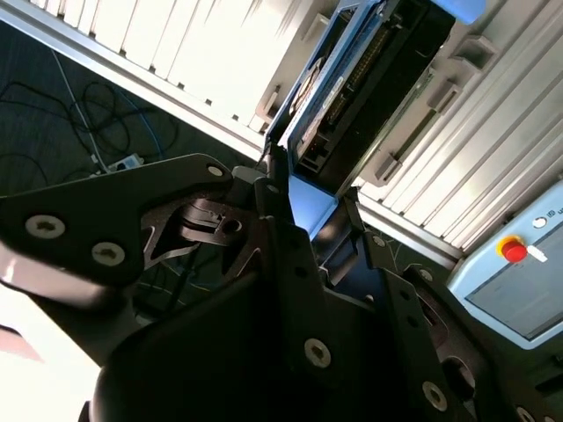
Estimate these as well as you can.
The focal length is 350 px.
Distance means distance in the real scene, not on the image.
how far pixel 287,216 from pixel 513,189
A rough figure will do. 51 centimeters.
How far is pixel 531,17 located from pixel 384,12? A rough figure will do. 39 centimeters.
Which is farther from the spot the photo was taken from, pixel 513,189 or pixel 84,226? Pixel 513,189.
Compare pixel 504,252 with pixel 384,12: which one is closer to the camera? Pixel 384,12.
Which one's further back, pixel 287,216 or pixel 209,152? Pixel 209,152.
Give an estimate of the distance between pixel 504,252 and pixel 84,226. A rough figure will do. 55 centimeters.
